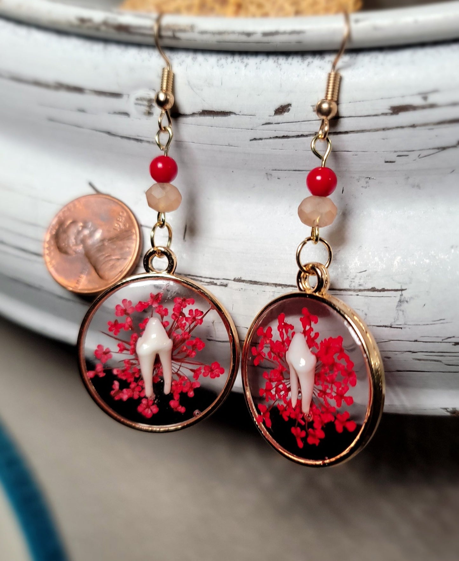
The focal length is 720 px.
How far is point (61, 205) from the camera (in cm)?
15.6
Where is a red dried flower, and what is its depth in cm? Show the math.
Location: (324, 385)
Edge pixels: (279, 314), (324, 437)
Size in pixels = √((324 - 279)² + (437 - 314)²) = 131 px
True size ≈ 2.5 cm
Distance = focal length · true size / size in pixels = 720 · 2.5 / 131 = 13.7 cm
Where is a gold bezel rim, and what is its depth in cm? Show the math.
Location: (371, 373)
Edge pixels: (309, 294), (347, 459)
Size in pixels = √((347 - 309)² + (459 - 294)²) = 169 px
True size ≈ 3.1 cm
Distance = focal length · true size / size in pixels = 720 · 3.1 / 169 = 13.2 cm
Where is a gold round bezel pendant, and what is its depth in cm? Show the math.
Location: (309, 420)
Edge pixels: (295, 291), (329, 465)
Size in pixels = √((329 - 295)² + (465 - 291)²) = 177 px
True size ≈ 3.3 cm
Distance = focal length · true size / size in pixels = 720 · 3.3 / 177 = 13.4 cm
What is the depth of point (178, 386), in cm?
14.5
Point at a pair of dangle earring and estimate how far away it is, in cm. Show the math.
Location: (315, 344)
Edge pixels: (312, 465), (346, 14)
Size in pixels = √((346 - 312)² + (465 - 14)²) = 452 px
True size ≈ 8.4 cm
Distance = focal length · true size / size in pixels = 720 · 8.4 / 452 = 13.4 cm
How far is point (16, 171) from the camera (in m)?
0.160
